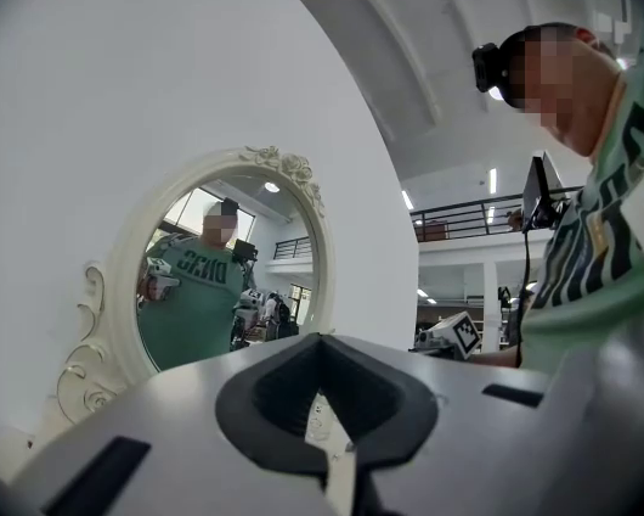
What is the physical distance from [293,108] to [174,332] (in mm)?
721

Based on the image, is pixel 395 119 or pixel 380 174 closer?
pixel 380 174

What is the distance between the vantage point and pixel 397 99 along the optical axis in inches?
144.28

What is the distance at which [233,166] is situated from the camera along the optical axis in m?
0.36

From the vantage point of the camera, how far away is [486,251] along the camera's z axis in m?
2.77

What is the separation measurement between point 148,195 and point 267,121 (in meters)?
0.38

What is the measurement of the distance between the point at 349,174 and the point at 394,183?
2.667 ft

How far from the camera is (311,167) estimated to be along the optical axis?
1.848 ft

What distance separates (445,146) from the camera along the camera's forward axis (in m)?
3.92

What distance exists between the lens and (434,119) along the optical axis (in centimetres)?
373.6

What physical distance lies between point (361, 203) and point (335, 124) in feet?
1.30

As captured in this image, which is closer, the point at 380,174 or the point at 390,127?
the point at 380,174

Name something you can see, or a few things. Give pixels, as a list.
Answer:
- mirror [215,285]

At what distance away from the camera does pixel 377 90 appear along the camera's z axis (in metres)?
3.62

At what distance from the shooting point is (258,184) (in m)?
0.44

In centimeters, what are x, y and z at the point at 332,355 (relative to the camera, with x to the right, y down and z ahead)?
(0.6, 5.5, 9.7)

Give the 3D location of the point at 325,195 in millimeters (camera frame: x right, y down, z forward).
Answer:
(11, -216, 610)

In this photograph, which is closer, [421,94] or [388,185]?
[388,185]
